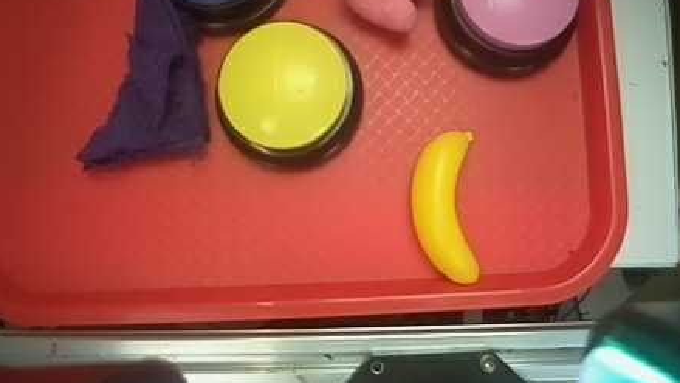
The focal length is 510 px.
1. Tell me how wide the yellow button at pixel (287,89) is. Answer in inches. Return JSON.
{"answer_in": 3.1}
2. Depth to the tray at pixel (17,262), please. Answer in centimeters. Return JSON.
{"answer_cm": 30.0}
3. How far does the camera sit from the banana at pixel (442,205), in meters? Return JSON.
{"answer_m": 0.288}
